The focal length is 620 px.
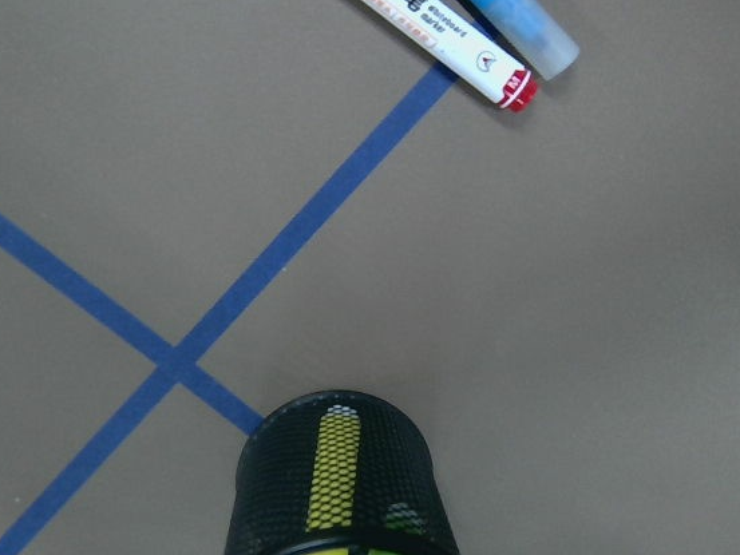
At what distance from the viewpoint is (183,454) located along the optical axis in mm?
250

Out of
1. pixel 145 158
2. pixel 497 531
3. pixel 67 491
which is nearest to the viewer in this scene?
pixel 145 158

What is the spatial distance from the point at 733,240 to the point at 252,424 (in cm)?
20.9

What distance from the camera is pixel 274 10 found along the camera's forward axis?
214mm

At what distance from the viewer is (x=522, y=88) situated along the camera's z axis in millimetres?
216

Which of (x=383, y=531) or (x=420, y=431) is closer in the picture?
(x=383, y=531)

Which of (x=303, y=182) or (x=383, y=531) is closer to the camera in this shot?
(x=383, y=531)

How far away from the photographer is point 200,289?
235 mm

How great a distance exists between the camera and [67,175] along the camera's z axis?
0.221 meters

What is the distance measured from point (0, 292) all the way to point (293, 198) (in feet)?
0.375

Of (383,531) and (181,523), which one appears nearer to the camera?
(383,531)

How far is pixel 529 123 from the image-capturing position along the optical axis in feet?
0.761

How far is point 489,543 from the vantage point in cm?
27.4

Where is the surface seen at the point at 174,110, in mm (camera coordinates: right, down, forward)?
(-70, -60, 219)

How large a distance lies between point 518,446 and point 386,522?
0.345 ft

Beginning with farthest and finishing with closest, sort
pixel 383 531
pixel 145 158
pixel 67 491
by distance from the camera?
pixel 67 491
pixel 145 158
pixel 383 531

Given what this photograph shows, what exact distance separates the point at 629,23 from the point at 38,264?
23.5cm

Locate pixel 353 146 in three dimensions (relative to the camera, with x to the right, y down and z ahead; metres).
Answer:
(-0.006, -0.048, 0.228)

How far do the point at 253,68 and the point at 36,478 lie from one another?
0.599 feet

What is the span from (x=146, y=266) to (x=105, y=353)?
39 millimetres

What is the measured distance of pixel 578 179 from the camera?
0.239 meters

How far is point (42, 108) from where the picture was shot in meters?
0.215

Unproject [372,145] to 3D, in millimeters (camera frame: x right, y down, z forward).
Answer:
(1, -49, 228)
